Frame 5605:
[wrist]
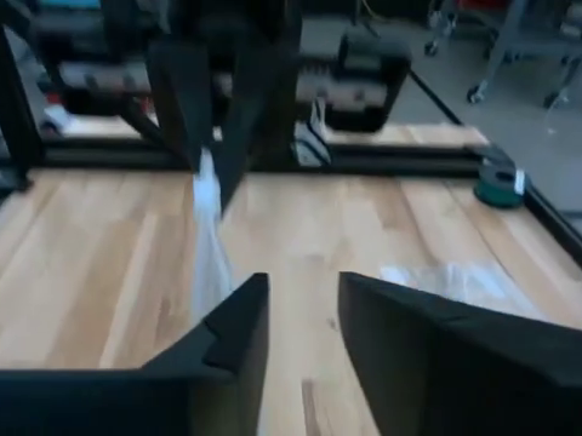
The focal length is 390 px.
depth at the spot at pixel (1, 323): 348 millimeters
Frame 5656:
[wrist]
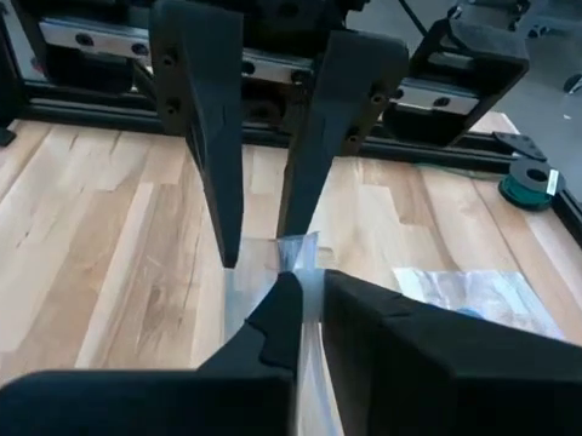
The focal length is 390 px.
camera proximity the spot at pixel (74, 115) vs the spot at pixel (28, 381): The spot at pixel (28, 381)
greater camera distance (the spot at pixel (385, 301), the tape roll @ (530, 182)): The tape roll @ (530, 182)
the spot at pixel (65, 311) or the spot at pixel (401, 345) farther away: The spot at pixel (65, 311)
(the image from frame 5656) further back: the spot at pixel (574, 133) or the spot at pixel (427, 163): The spot at pixel (574, 133)
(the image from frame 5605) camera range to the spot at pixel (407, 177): 617 millimeters
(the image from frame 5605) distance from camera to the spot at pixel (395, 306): 79 millimeters
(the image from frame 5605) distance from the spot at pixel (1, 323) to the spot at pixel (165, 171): 291 millimeters
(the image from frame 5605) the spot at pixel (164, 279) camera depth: 412 millimeters
